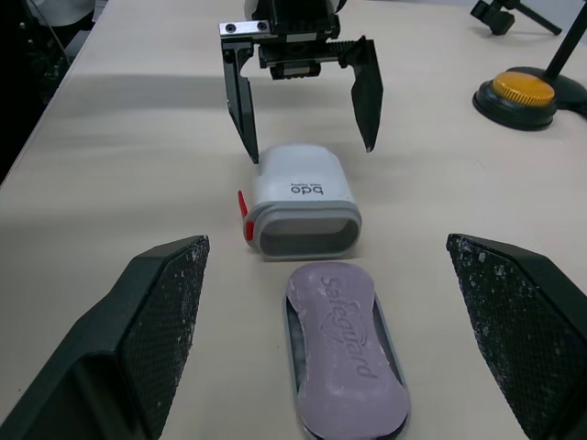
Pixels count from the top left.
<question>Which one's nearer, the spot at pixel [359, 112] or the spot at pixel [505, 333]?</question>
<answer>spot at pixel [505, 333]</answer>
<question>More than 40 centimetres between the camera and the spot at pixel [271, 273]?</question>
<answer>no</answer>
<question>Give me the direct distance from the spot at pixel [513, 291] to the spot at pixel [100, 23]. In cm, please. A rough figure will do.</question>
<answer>58</answer>
